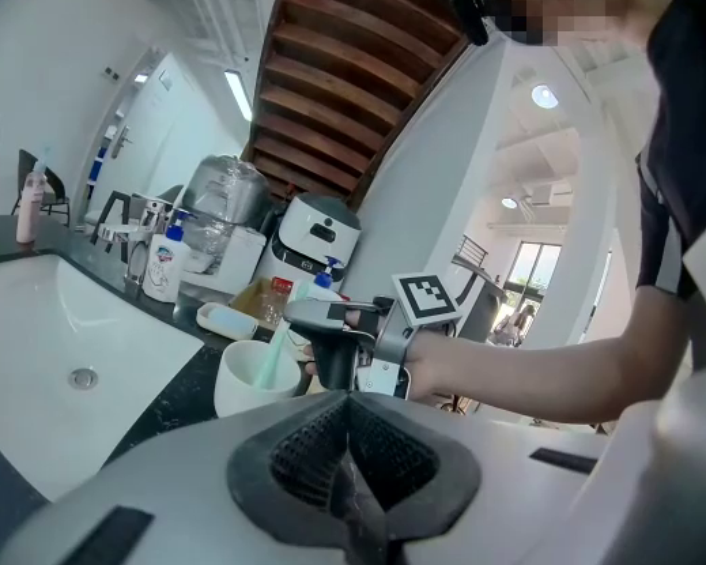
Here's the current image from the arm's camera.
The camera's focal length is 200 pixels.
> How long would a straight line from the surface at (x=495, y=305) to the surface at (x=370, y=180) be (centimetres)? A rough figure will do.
190 centimetres
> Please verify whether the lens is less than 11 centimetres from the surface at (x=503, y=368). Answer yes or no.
no
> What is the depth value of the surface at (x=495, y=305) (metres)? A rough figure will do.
1.12 metres
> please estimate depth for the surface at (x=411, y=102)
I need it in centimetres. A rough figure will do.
125 centimetres
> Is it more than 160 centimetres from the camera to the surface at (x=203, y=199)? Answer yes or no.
no
